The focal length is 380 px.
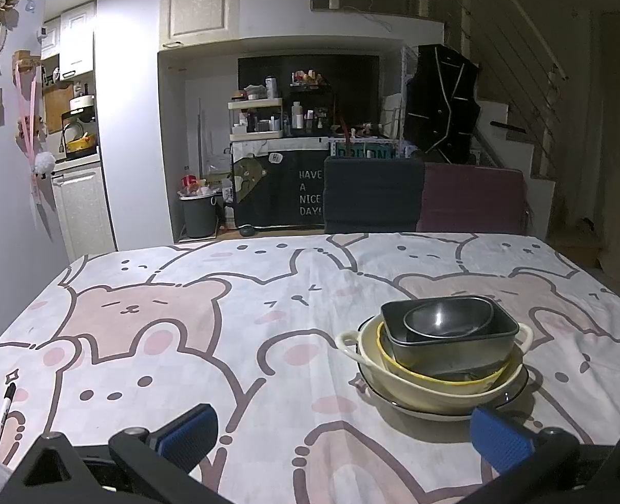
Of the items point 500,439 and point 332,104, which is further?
point 332,104

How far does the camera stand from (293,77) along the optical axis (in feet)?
7.437

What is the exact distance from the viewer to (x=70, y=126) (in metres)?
2.279

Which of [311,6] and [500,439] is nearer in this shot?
[500,439]

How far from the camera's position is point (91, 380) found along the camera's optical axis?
435 millimetres

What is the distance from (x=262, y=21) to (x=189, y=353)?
6.830 feet

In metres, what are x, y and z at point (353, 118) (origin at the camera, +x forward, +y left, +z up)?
(2.565, -0.283, 0.943)

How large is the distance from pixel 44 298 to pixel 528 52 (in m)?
2.820

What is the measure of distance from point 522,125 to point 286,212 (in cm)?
169.9

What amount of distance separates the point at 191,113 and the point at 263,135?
0.673 m

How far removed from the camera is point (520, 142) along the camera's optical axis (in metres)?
2.224

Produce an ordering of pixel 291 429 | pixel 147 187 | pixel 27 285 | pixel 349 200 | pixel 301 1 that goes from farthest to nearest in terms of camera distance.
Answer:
1. pixel 147 187
2. pixel 301 1
3. pixel 349 200
4. pixel 27 285
5. pixel 291 429

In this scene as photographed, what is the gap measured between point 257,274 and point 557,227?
296.7 cm

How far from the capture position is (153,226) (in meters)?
2.386

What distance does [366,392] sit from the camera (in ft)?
1.347

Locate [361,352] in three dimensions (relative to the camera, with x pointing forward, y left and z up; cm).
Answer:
(38.5, -5.3, -10.4)

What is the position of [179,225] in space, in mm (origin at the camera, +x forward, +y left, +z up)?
(2496, 881, 201)

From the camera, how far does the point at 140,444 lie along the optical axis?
3.29 inches

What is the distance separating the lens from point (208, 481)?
30.2 cm

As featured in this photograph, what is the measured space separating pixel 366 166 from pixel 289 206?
1.094m

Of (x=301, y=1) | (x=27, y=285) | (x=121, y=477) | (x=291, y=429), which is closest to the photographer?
(x=121, y=477)

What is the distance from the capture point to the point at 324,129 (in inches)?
92.67
